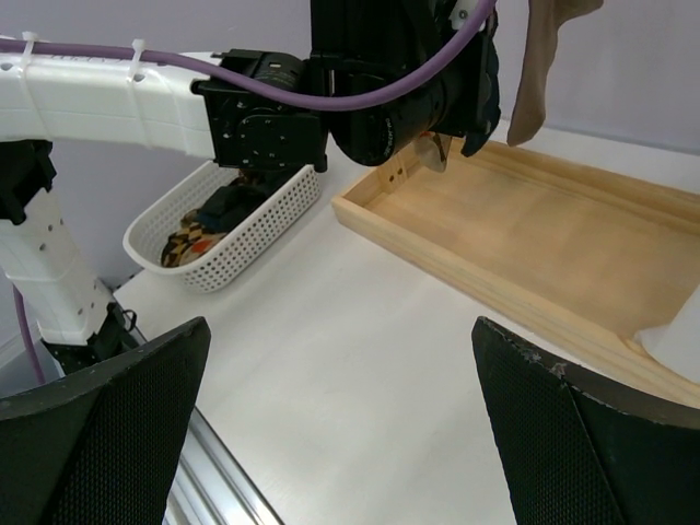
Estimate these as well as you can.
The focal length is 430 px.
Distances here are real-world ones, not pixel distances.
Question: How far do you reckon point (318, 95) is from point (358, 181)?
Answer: 43.5 cm

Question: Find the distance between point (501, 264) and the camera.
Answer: 56.2 cm

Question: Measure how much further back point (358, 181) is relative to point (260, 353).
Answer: 11.8 cm

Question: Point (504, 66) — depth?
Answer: 75.2 cm

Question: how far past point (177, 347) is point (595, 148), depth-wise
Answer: 54.6 cm

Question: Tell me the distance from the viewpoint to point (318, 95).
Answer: 26.9 cm

